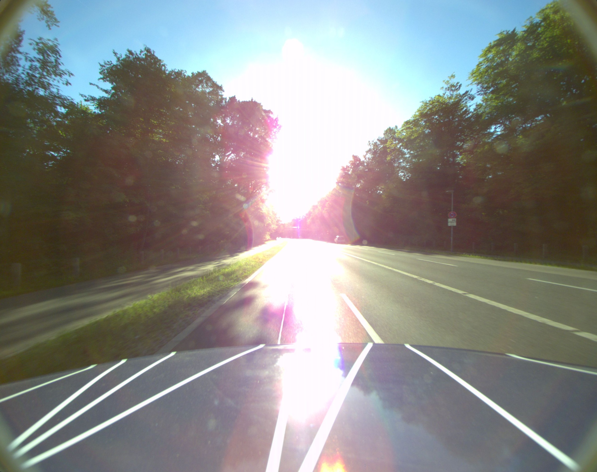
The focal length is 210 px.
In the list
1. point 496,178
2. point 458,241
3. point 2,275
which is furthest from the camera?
point 458,241

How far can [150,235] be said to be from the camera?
1633cm

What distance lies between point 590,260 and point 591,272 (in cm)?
594

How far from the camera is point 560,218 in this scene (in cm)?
1339

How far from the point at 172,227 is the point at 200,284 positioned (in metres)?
11.1

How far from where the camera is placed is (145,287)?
23.7ft

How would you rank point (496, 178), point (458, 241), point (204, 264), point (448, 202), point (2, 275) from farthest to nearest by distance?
1. point (448, 202)
2. point (458, 241)
3. point (496, 178)
4. point (204, 264)
5. point (2, 275)

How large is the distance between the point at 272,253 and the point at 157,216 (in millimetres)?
10034

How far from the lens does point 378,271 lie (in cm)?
982

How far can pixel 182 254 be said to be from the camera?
16.3m

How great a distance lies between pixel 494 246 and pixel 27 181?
25669mm

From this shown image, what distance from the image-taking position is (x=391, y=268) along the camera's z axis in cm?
1054

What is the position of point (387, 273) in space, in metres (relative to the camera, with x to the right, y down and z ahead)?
(3.77, 1.49, 8.96)

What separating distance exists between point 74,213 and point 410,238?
31.9 meters

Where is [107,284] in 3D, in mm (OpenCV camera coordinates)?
(-7014, 1687, 7664)

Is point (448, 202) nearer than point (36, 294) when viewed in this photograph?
No

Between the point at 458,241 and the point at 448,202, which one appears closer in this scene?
the point at 458,241

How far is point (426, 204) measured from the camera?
1108 inches

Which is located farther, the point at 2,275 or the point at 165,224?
the point at 165,224

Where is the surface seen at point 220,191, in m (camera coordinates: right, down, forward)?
(-9.32, -5.51, 24.52)

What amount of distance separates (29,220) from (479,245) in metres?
27.5

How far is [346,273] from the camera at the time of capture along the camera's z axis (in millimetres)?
9407

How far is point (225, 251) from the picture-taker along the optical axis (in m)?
23.2
